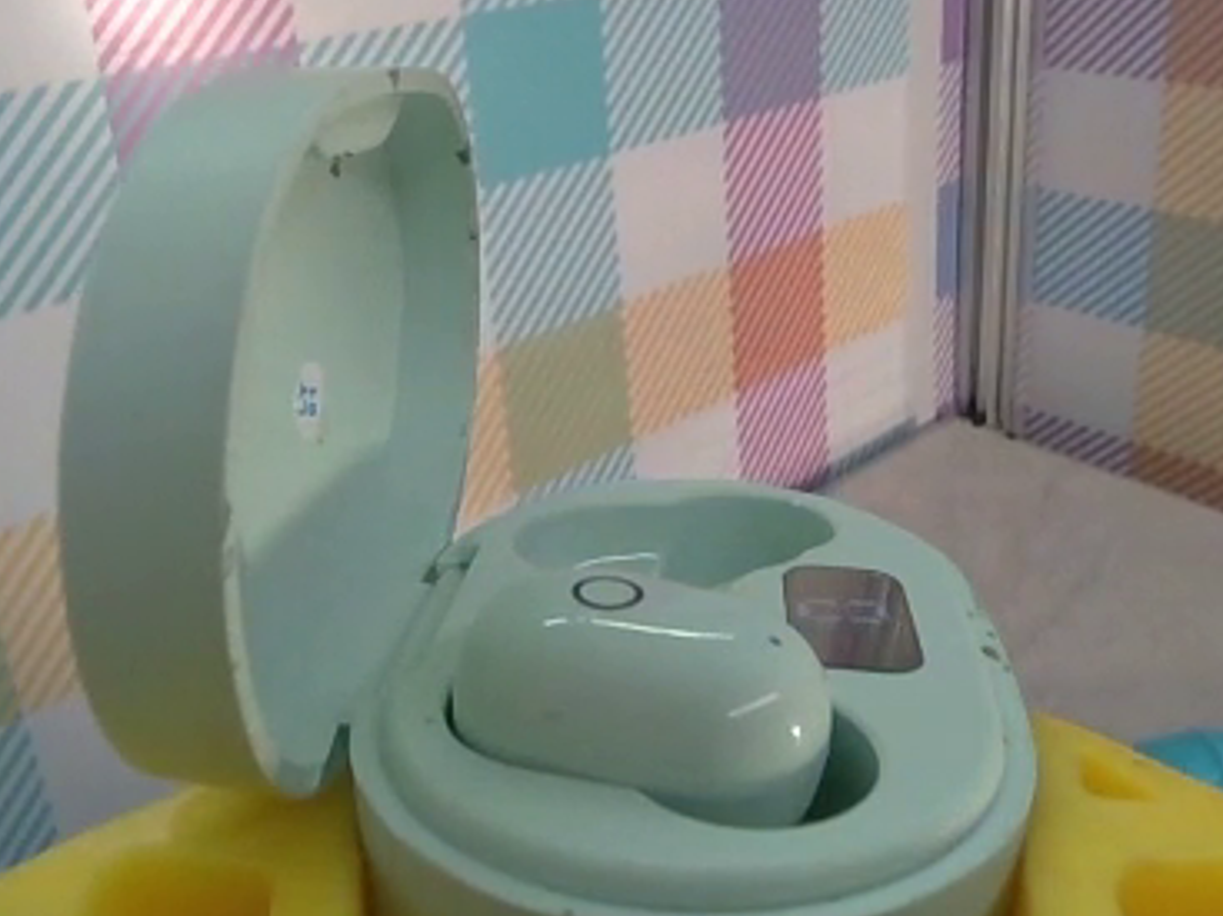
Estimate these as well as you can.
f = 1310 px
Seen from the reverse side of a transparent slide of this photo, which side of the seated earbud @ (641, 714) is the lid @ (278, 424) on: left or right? right
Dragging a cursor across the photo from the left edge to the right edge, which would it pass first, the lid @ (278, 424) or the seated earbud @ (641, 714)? the lid
